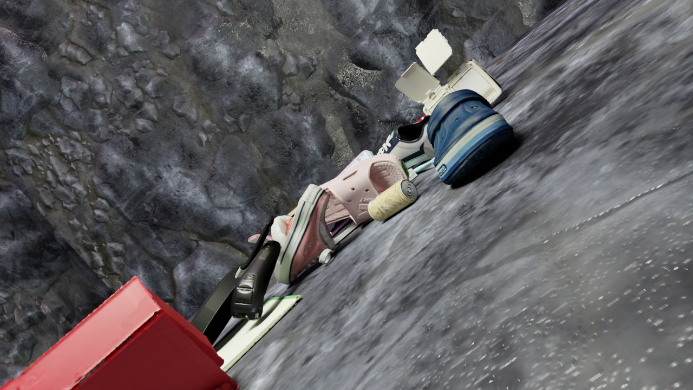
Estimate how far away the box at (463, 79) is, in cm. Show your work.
Edges: (421, 41), (492, 104)
Actual size across the line of sight ≈ 18.9 cm
Apparent size = √((492 - 421)² + (104 - 41)²) = 95 px
Focal length ≈ 500 px
Distance from the camera = focal length × actual size / apparent size = 500 × 18.9 / 95 = 99.5 cm
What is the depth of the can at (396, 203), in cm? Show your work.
Edges: (370, 216), (415, 186)
Actual size across the line of sight ≈ 8.3 cm
Apparent size = √((415 - 370)² + (216 - 186)²) = 54 px
Distance from the camera = focal length × actual size / apparent size = 500 × 8.3 / 54 = 76.9 cm
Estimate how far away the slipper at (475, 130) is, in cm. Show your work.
Edges: (437, 172), (505, 119)
Actual size across the line of sight ≈ 11.5 cm
Apparent size = √((505 - 437)² + (172 - 119)²) = 86 px
Distance from the camera = focal length × actual size / apparent size = 500 × 11.5 / 86 = 66.9 cm
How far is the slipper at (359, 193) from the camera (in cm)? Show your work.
Edges: (325, 220), (406, 168)
Actual size across the line of sight ≈ 17.2 cm
Apparent size = √((406 - 325)² + (220 - 168)²) = 96 px
Distance from the camera = focal length × actual size / apparent size = 500 × 17.2 / 96 = 89.6 cm
